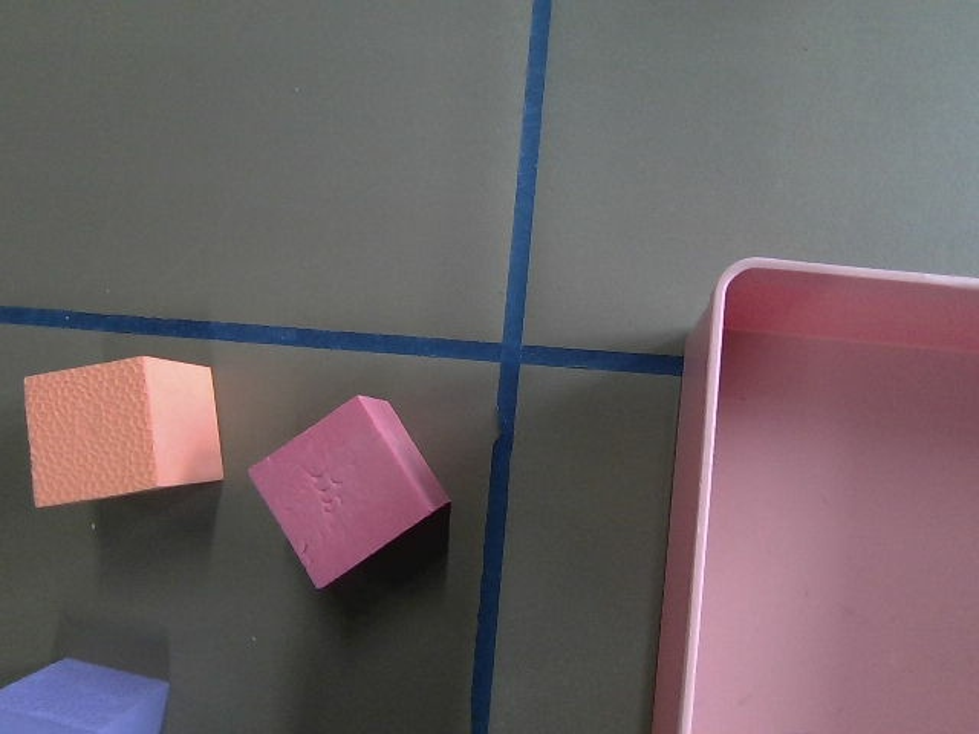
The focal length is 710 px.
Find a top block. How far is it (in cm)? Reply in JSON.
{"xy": [124, 427], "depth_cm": 31.6}
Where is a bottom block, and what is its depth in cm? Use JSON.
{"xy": [72, 696], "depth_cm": 33.3}
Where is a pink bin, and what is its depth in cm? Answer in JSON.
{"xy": [820, 597], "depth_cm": 33.9}
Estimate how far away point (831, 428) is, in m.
0.345
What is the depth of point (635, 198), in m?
0.366
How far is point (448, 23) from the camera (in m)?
0.382
